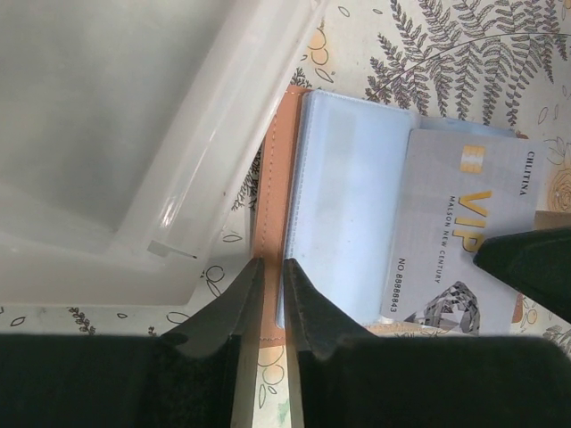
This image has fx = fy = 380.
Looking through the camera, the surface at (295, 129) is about 15.2 cm away.
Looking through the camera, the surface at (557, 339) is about 24.4 cm away.
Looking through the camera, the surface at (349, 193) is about 15.7 cm away.
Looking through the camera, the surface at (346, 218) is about 15.8 cm away.
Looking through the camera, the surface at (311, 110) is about 14.9 cm away.
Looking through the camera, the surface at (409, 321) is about 17.0 cm away.
